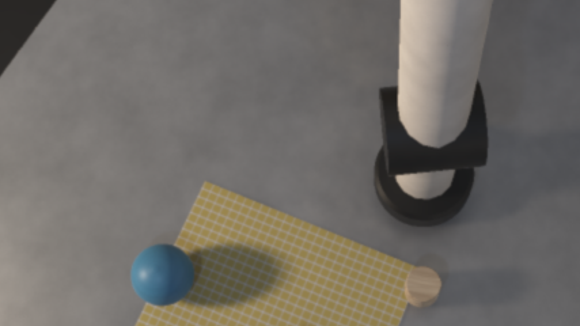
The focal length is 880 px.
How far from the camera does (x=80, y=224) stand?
2.962ft

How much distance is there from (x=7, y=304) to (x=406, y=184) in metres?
0.413

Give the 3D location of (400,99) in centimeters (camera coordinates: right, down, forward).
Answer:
(8.5, -4.9, 67.4)

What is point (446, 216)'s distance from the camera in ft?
2.753

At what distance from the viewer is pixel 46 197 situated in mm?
915

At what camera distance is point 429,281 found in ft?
2.652

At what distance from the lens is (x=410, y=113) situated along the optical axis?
0.661 metres

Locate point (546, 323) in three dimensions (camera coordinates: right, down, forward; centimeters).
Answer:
(24.8, 15.5, 82.6)

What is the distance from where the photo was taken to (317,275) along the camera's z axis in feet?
2.826

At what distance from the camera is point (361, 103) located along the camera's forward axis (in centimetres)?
91.3

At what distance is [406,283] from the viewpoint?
810 millimetres

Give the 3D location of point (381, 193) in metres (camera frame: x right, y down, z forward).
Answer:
(0.089, 0.030, 0.849)

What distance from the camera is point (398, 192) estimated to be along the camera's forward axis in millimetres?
845
